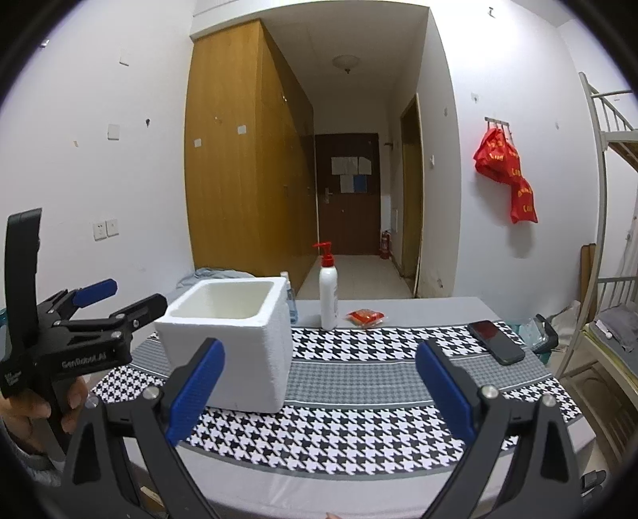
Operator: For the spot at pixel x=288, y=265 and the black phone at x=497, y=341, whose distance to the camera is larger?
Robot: spot at pixel x=288, y=265
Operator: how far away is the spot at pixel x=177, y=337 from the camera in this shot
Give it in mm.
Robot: 283
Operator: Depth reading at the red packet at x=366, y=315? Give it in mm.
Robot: 570
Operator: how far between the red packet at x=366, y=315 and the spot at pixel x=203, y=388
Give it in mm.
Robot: 514
